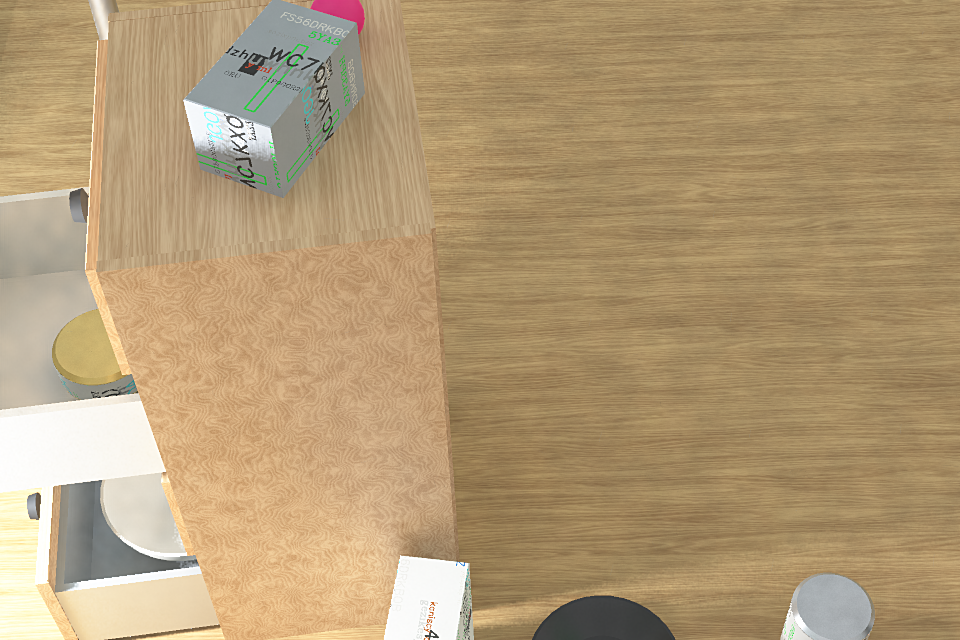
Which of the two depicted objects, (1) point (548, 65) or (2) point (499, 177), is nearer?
(2) point (499, 177)

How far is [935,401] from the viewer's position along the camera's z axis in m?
1.569

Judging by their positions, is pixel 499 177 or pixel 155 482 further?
pixel 499 177

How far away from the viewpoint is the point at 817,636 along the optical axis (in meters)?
1.277

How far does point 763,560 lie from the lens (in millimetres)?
1450

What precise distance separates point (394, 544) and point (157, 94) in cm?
46.1

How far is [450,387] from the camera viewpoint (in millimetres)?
1597

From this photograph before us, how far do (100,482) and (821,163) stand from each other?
950 millimetres

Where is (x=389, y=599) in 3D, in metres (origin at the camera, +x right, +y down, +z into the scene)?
(-0.087, 0.268, 1.380)

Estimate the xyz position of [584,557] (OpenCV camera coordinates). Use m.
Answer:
(0.106, 0.240, 1.457)

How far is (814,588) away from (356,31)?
655 mm

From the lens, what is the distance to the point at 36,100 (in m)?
1.917

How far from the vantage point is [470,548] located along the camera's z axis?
4.814 ft

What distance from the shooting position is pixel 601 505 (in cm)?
149.6

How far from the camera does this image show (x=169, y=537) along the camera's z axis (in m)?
1.464

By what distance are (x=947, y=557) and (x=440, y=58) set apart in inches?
36.87

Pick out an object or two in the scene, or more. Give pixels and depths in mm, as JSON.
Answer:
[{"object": "box", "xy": [276, 97], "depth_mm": 986}]

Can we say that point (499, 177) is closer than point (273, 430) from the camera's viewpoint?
No
